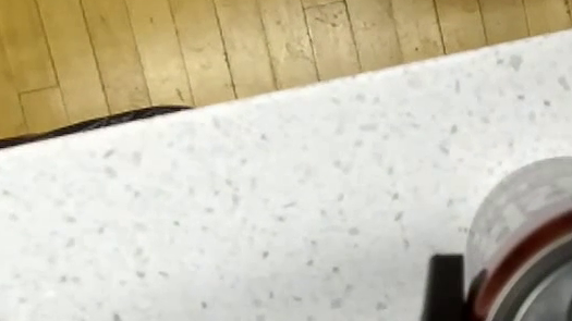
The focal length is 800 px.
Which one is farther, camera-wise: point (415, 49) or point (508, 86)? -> point (415, 49)
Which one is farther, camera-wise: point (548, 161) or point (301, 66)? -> point (301, 66)
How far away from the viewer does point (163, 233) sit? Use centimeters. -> approx. 24.8 cm
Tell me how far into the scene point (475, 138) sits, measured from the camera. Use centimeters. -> approx. 22.8 cm
